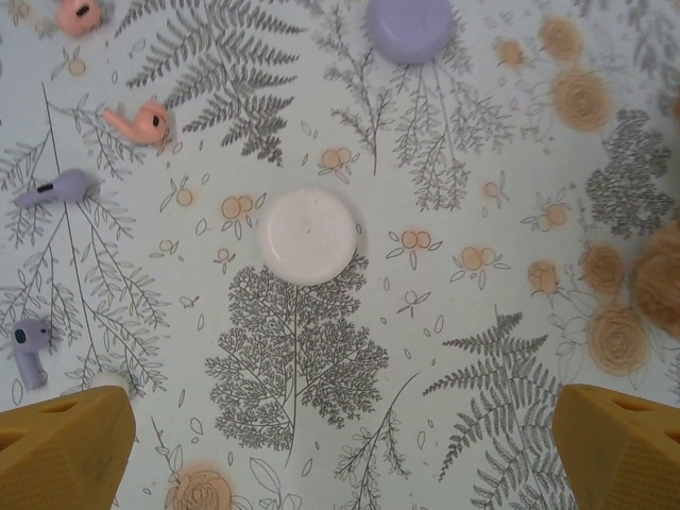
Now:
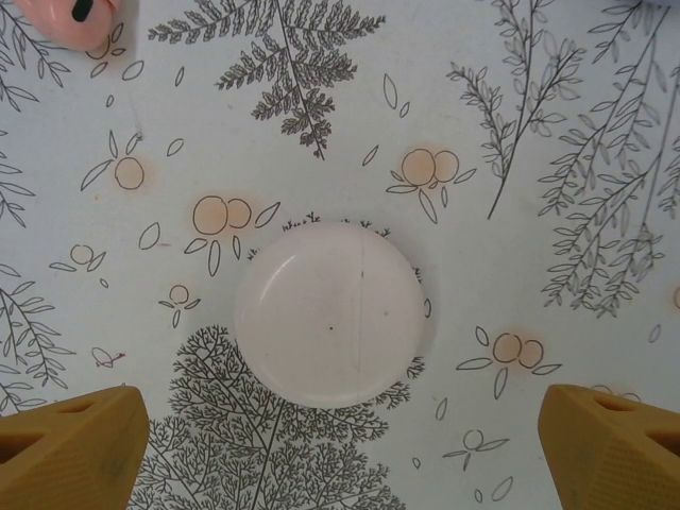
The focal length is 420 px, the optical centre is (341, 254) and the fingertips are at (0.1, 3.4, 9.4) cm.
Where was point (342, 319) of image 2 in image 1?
[312, 225]
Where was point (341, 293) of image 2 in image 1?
[308, 213]
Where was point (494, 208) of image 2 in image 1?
[375, 169]
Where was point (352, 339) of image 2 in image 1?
[320, 236]
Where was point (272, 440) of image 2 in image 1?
[295, 328]
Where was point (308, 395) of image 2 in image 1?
[308, 275]
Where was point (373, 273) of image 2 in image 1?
[321, 200]
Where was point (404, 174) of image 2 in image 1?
[324, 164]
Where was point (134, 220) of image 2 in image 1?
[191, 220]
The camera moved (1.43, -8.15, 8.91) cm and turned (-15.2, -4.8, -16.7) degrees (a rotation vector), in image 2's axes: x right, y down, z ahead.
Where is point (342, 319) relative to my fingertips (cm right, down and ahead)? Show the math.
Match in image 1: (312, 225)
Lens distortion: small
Without the rotation = (312, 225) rotated by (15.2, 4.8, 16.7) degrees = (373, 107)
Shift in y = 107 − 319 = -212 px
Pixels from centre = 107 − 254 = -147 px
Depth = (focal length × move down − pixels from centre × move ahead) / shift = (420 × (-8.15) − (-147) × 8.91) / (-212) = (-3423 − (-1309.77)) / (-212) = -2113.23 / (-212) = 10.0 cm
Right of the camera = (x − centre x) × depth / focal length = (342 − 341) × 10.0 / 420 = 0.0 cm
Down from the camera = (y − centre y) × depth / focal length = (319 − 254) × 10.0 / 420 = 1.5 cm
From the fingertips = (right, down, depth) − fingertips = (0.0, 1.5, 10.0) − (0.1, 3.4, 9.4) = (-0.1, -1.9, 0.6) cm
Between the fingers? maybe
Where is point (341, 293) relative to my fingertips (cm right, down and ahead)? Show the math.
Match in image 1: (308, 213)
Lens distortion: small
Without the rotation = (308, 213) rotated by (15.2, 4.8, 16.7) degrees = (373, 93)
Shift in y = 93 − 293 = -200 px
Pixels from centre = 93 − 254 = -161 px
Depth = (focal length × move down − pixels from centre × move ahead) / shift = (420 × (-8.15) − (-161) × 8.91) / (-200) = (-3423 − (-1434.51)) / (-200) = -1988.49 / (-200) = 9.9 cm
Right of the camera = (x − centre x) × depth / focal length = (341 − 341) × 9.9 / 420 = 0.0 cm
Down from the camera = (y − centre y) × depth / focal length = (293 − 254) × 9.9 / 420 = 0.9 cm
From the fingertips = (right, down, depth) − fingertips = (0.0, 0.9, 9.9) − (0.1, 3.4, 9.4) = (-0.1, -2.5, 0.5) cm
Between the fingers? no
